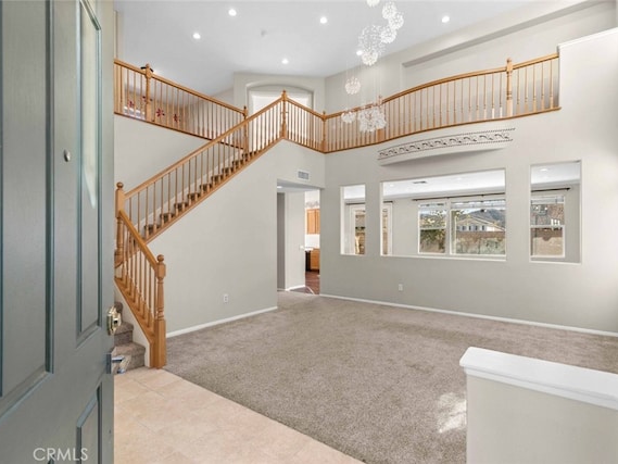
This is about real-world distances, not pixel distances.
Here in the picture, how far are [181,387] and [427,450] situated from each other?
2101 mm

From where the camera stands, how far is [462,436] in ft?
7.36

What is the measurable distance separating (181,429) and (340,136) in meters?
6.84

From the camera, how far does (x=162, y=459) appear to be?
202 cm

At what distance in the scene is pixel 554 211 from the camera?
301 inches

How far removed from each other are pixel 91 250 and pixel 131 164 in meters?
4.71

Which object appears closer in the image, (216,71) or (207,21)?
(207,21)

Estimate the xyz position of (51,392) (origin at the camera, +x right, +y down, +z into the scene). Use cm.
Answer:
(-57, 36, 71)

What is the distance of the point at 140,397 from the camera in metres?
2.77

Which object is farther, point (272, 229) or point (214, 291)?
point (272, 229)

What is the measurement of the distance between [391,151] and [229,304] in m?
4.04

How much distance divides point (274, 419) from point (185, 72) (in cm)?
874

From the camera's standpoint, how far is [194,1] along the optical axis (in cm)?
574

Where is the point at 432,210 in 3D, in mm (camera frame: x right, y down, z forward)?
(3509, -620, 9311)

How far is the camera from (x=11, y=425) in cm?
54

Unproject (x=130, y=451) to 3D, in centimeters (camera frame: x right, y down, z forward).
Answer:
(-115, 142, 208)

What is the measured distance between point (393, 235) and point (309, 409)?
7.89 m

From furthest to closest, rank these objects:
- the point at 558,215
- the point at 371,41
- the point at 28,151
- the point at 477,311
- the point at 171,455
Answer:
the point at 558,215 > the point at 477,311 > the point at 371,41 > the point at 171,455 > the point at 28,151

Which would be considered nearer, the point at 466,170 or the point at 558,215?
the point at 466,170

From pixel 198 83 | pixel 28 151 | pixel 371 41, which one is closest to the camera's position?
pixel 28 151

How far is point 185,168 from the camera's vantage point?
578 centimetres

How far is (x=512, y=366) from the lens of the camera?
52.7 inches

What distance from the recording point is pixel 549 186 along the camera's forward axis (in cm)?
757
